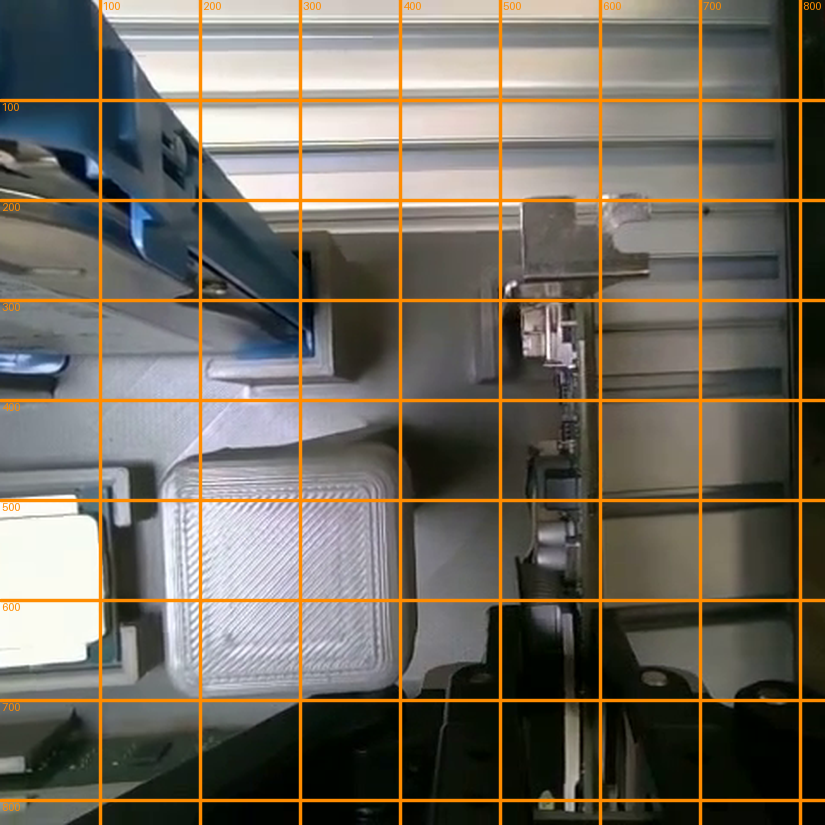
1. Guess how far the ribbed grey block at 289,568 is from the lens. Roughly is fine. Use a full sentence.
The depth at the ribbed grey block at 289,568 is 8 centimeters.
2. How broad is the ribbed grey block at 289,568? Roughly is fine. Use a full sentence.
The ribbed grey block at 289,568 has a width of 3 centimeters.
